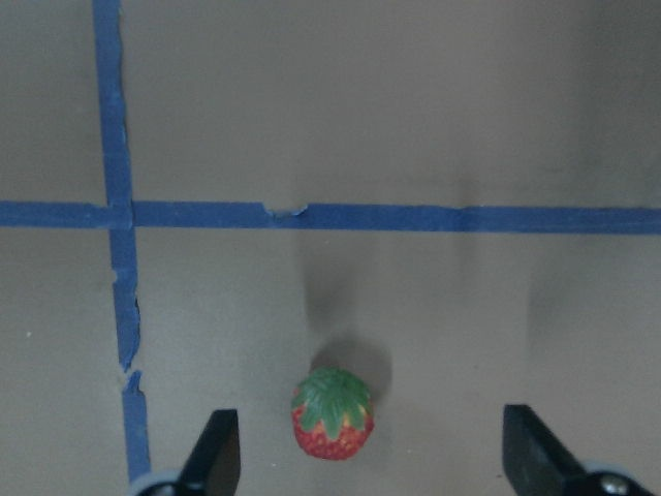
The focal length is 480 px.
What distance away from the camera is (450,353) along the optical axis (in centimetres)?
18.9

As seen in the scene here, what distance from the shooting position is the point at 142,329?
0.620 ft

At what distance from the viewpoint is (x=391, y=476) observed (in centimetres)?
20.1

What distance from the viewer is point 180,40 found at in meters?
0.167

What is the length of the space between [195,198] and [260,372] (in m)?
0.073

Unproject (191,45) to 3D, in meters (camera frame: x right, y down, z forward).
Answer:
(-0.049, -0.071, 0.168)

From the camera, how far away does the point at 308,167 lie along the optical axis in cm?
17.5

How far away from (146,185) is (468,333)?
135 mm

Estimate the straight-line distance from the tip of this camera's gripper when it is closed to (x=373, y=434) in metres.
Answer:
0.041

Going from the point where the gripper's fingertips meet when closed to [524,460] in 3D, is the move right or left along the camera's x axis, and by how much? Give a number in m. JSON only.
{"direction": "right", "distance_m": 0.040}

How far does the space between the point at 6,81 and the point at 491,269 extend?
190 mm

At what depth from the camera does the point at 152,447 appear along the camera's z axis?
0.200 m

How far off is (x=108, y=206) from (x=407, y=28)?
126 mm

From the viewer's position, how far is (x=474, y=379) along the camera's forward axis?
191 millimetres

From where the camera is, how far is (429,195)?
0.176m

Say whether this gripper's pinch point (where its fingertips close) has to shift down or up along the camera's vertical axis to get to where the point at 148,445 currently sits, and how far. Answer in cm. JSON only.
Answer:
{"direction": "down", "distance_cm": 2.4}

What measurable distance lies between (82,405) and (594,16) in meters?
0.242

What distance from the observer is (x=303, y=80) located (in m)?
0.169

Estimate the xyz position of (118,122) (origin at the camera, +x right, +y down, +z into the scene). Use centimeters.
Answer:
(-7.7, -4.6, 17.3)

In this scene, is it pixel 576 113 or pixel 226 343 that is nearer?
pixel 576 113

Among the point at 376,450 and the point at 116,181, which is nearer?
the point at 116,181

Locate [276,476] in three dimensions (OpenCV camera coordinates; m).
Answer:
(-0.023, 0.096, 0.202)

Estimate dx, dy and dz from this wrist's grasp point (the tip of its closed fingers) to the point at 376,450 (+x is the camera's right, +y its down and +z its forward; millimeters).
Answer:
(6, 25, 38)
